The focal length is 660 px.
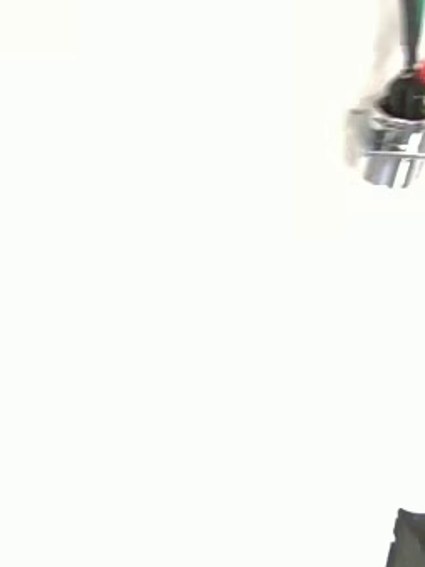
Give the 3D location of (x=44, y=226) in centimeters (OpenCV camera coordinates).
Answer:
(-8.1, -2.8, 31.2)

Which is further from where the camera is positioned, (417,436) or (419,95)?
(417,436)

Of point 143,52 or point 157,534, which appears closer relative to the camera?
point 143,52

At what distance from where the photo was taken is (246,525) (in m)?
0.358

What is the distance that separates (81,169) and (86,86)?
0.038 metres

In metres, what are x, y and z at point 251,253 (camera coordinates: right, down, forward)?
(0.017, -0.014, 0.303)

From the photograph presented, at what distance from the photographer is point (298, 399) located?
0.327 meters

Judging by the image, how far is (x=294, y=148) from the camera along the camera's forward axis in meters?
0.283

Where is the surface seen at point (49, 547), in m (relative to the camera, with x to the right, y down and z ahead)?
(-0.095, 0.152, 0.384)

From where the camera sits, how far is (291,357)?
0.319 metres

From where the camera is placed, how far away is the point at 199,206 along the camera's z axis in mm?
298

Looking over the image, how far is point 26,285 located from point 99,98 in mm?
102

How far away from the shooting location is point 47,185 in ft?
0.999

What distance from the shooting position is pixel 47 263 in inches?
12.55

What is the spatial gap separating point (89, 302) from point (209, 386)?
7.2cm

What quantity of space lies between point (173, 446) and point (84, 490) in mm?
61

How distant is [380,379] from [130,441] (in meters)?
0.131

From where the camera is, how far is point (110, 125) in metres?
0.290

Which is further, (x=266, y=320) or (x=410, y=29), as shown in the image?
(x=266, y=320)

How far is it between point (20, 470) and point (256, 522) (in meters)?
0.131

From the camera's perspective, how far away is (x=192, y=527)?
0.364m
